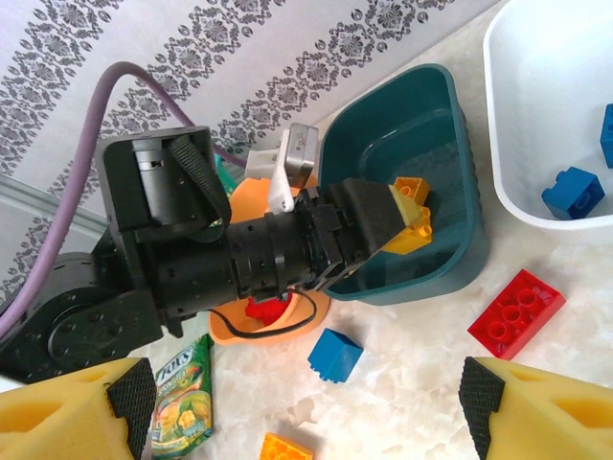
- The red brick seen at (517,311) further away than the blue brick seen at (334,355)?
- no
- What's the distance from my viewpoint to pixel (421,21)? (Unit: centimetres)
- About 46.8 cm.
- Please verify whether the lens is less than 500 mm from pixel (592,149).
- yes
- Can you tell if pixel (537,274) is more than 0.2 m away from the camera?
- yes
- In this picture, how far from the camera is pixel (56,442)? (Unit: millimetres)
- 59 mm from the camera.
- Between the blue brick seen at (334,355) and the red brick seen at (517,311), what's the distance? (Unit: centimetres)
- 16.6 cm or so.
